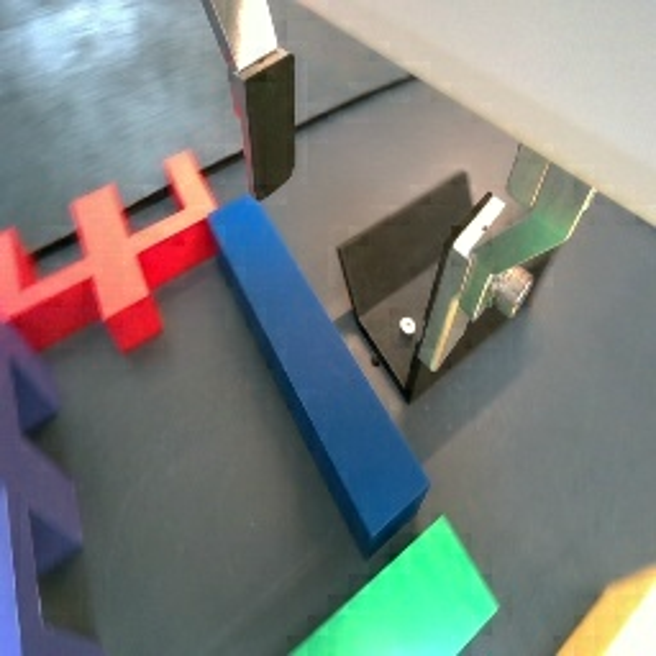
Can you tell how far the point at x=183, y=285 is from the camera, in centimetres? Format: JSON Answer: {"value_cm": 30.5}
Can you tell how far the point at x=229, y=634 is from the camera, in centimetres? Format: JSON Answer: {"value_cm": 20.2}
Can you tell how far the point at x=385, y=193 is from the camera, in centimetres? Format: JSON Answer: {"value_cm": 35.2}
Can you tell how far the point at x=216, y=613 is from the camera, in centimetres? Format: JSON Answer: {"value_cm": 20.6}
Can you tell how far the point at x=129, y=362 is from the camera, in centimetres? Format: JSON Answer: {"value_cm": 27.4}
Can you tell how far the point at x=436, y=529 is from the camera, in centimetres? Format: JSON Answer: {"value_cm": 19.0}
